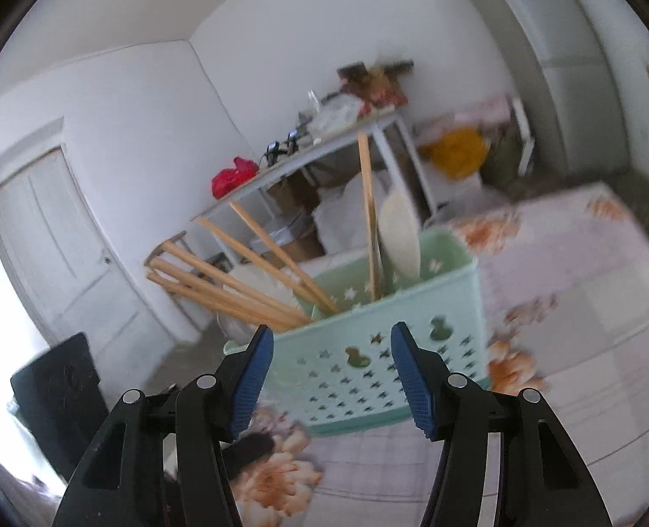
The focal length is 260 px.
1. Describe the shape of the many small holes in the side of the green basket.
Small stars
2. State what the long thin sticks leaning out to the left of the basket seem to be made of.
They seem to be made of wood.
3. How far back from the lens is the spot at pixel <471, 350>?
about 6.8 in
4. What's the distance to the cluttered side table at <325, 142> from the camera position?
about 34.9 in
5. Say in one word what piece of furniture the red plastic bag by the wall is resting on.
Table
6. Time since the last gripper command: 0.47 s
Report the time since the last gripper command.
The time since the last gripper command is 0.47 s.
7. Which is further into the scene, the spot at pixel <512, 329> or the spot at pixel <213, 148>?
the spot at pixel <213, 148>
